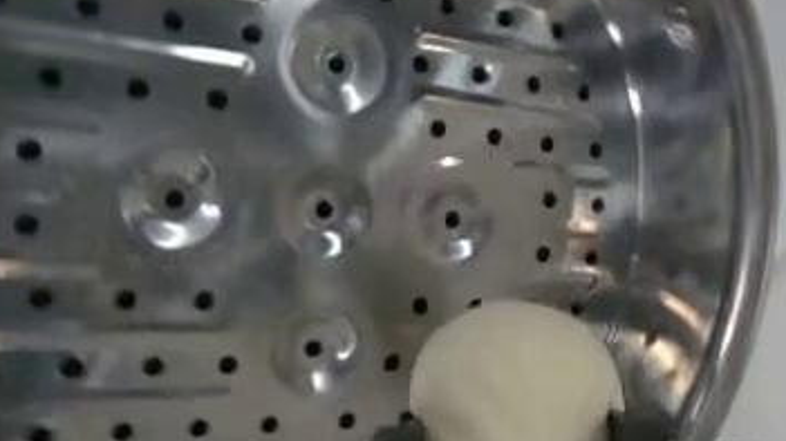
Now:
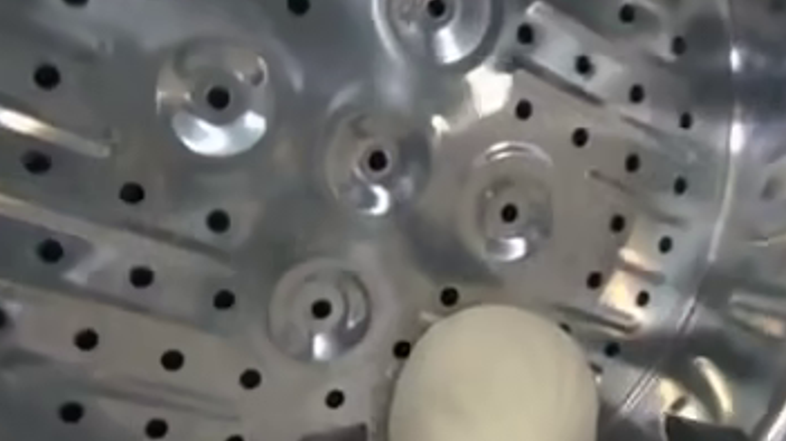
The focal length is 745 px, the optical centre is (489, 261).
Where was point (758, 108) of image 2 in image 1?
[641, 66]
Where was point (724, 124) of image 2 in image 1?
[619, 86]
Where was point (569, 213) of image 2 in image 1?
[504, 203]
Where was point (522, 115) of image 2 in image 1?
[438, 133]
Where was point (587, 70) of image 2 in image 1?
[484, 78]
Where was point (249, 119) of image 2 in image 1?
[205, 209]
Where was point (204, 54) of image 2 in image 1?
[153, 168]
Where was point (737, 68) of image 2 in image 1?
[616, 35]
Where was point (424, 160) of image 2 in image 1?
[364, 197]
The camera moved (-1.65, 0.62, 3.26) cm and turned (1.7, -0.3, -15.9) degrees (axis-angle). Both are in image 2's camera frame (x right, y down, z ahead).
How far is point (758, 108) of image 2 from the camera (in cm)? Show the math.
Match in image 1: (641, 66)
Lens distortion: small
Corrected for the turn = (641, 66) rotated by (-1.7, 0.3, 15.9) degrees = (688, 138)
Parallax in x = 688 - 758 = -70 px
Pixels from centre = 688 - 489 = 199 px
Depth = (focal length * move right - pixels from centre * move ahead) / parallax = (745 * (-1.65) - 199 * 3.26) / (-70) = (-1229.25 - 648.74) / (-70) = -1877.99 / (-70) = 26.8 cm
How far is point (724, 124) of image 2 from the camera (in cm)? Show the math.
Match in image 1: (619, 86)
Lens distortion: small
Corrected for the turn = (619, 86) rotated by (-1.7, 0.3, 15.9) degrees = (662, 151)
Parallax in x = 662 - 724 = -62 px
Pixels from centre = 662 - 489 = 173 px
Depth = (focal length * move right - pixels from centre * move ahead) / parallax = (745 * (-1.65) - 173 * 3.26) / (-62) = (-1229.25 - 563.98) / (-62) = -1793.23 / (-62) = 28.9 cm
